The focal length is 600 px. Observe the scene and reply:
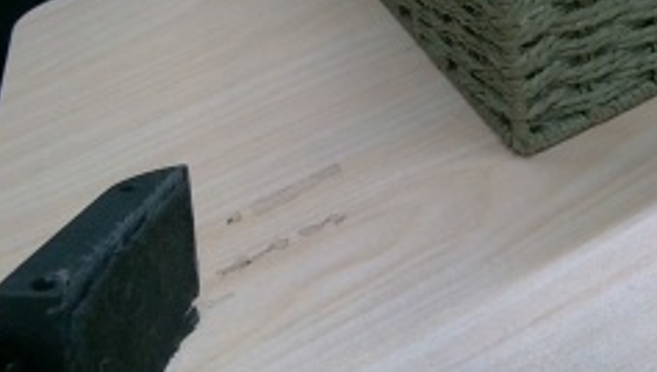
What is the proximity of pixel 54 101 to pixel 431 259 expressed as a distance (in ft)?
0.87

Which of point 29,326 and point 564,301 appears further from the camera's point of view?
point 564,301

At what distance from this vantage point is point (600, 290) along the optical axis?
0.593 ft

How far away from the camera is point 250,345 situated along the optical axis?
210 millimetres

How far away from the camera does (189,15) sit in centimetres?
38.9

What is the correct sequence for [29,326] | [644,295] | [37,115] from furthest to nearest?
[37,115], [644,295], [29,326]

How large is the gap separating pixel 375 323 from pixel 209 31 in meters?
0.23

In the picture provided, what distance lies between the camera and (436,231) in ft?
0.71

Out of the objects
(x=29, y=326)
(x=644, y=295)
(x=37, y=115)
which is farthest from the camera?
(x=37, y=115)

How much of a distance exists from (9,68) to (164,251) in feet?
1.28

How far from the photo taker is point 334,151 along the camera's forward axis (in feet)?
0.86

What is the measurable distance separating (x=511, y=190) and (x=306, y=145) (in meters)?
0.10

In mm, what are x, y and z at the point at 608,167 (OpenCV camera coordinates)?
(101, -6, 209)

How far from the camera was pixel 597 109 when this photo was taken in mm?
217

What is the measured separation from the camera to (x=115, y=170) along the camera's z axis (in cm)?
30.2

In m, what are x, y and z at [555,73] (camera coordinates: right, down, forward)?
(0.079, -0.039, 0.202)

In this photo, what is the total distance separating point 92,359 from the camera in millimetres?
72

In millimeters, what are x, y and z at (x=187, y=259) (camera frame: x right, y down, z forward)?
(-21, 11, 95)

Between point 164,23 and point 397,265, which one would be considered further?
point 164,23

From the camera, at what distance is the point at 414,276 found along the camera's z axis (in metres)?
0.21

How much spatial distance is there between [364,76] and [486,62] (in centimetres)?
8.6

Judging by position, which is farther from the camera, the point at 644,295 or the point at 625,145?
the point at 625,145
